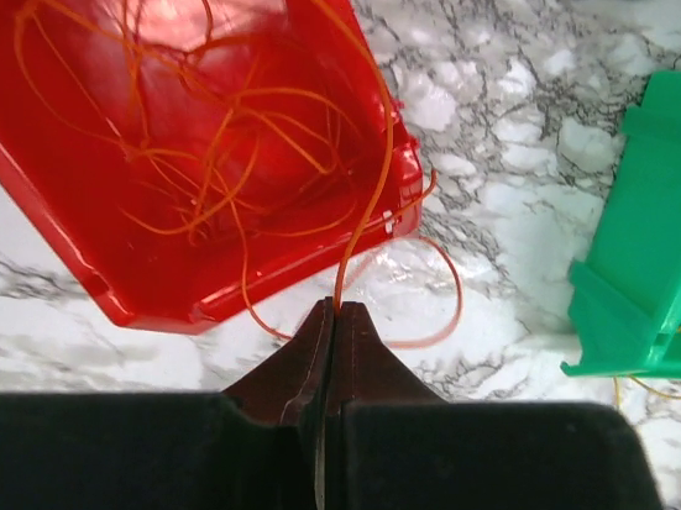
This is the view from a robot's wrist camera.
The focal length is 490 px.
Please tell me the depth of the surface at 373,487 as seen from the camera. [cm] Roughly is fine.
~3 centimetres
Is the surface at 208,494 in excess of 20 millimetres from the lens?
Yes
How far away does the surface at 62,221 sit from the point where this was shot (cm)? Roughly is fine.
~16 centimetres
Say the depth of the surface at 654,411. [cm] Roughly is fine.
~34 centimetres
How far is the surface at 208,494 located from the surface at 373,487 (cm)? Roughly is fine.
~1 centimetre
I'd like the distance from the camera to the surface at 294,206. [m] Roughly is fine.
~0.24 metres
